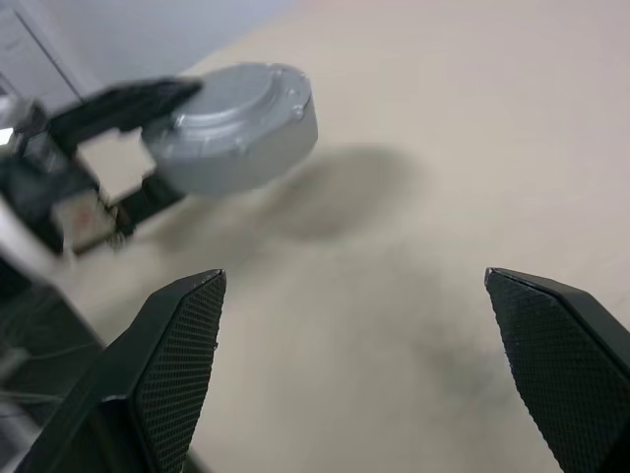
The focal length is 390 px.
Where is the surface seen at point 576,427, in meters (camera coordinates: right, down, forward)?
(0.047, 0.034, 0.068)

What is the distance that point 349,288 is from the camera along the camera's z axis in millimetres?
206

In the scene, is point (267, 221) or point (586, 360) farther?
point (267, 221)

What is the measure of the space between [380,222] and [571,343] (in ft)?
0.545

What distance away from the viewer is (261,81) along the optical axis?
18.4 centimetres

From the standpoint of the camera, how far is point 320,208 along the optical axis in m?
0.256

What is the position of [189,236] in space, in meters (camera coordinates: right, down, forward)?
(-0.086, 0.000, 0.277)

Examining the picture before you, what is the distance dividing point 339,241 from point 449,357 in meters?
0.096

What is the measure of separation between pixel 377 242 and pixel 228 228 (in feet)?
0.351

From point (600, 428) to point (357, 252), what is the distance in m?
0.162

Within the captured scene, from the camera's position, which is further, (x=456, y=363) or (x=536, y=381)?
(x=456, y=363)

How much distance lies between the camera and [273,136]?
0.168 metres

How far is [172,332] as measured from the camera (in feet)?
0.222

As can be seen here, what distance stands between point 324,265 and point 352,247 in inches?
0.77

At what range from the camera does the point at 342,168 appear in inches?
10.85

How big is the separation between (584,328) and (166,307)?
0.075 m

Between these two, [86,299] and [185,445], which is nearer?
[185,445]

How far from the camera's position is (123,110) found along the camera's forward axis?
0.584 feet

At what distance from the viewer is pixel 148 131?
183 millimetres

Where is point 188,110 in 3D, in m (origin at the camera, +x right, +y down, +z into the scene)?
(-0.056, -0.058, 0.180)

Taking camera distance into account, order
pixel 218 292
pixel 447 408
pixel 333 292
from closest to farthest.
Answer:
pixel 218 292
pixel 447 408
pixel 333 292

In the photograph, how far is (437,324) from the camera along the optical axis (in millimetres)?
172

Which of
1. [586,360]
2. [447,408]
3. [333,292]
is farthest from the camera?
[333,292]
